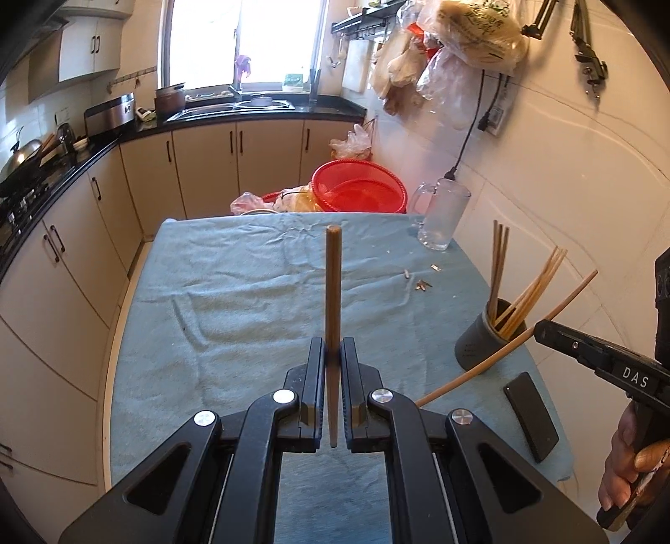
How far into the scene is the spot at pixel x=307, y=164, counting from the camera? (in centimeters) 140.3 cm
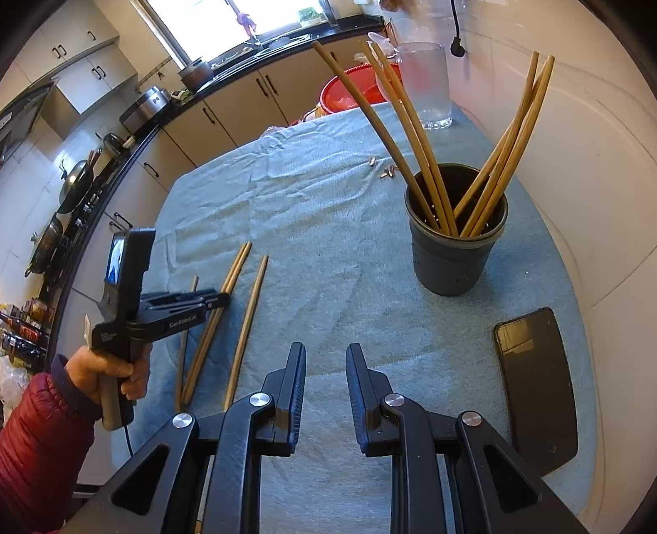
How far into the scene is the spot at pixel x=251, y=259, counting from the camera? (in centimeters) 33.5 cm
